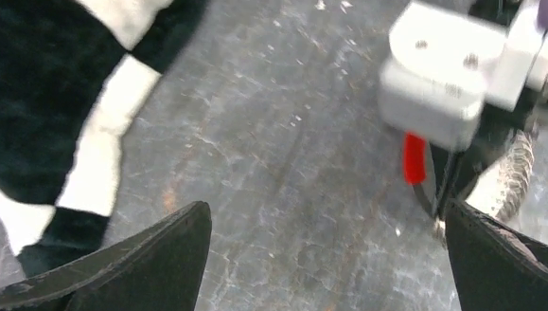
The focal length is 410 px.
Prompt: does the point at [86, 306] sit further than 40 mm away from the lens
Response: yes

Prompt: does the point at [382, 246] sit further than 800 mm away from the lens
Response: no

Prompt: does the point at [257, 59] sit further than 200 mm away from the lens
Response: yes

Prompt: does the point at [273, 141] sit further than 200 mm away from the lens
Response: yes

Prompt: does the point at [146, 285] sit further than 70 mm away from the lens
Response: yes

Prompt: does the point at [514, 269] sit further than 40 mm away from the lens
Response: yes

